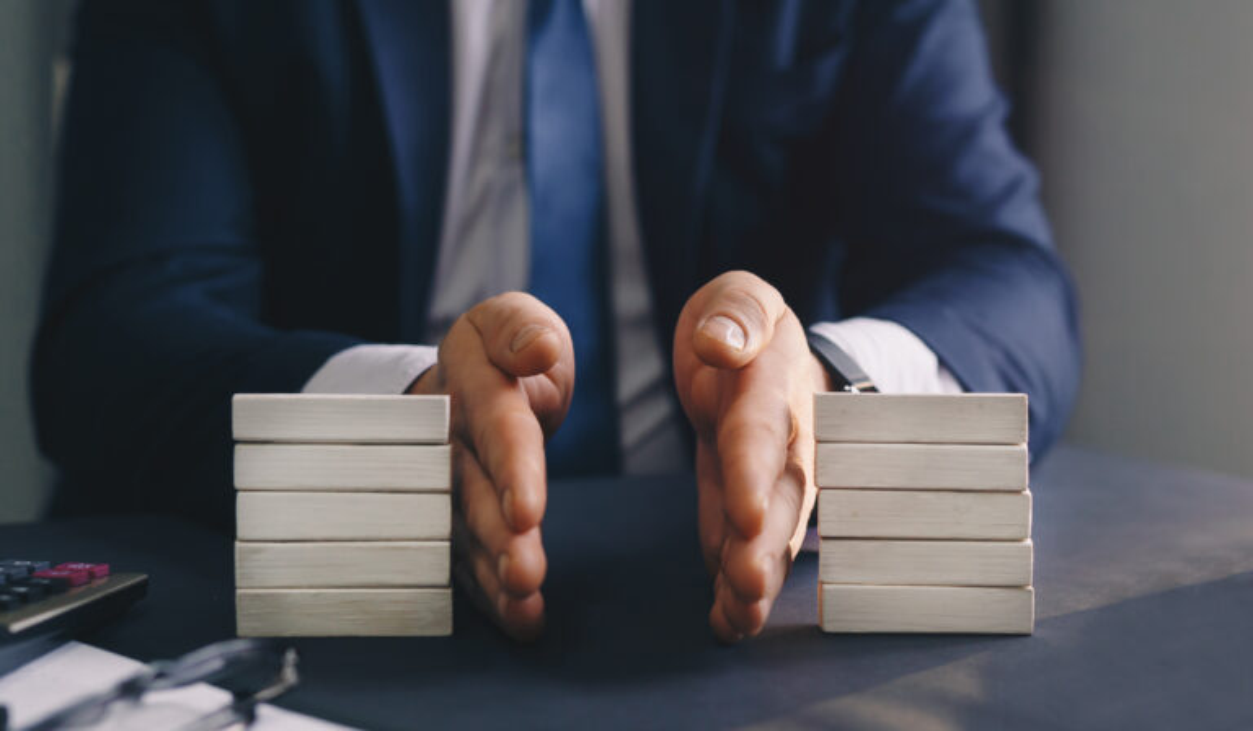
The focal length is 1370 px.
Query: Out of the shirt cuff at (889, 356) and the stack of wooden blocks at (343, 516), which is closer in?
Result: The stack of wooden blocks.
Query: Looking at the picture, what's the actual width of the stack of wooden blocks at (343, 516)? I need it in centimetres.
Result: 7.3 centimetres.
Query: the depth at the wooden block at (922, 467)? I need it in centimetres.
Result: 46.8 centimetres.
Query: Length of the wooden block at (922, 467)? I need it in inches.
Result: 2.8 inches.
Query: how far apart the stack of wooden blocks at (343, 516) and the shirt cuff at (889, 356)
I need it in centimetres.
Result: 28.5 centimetres.
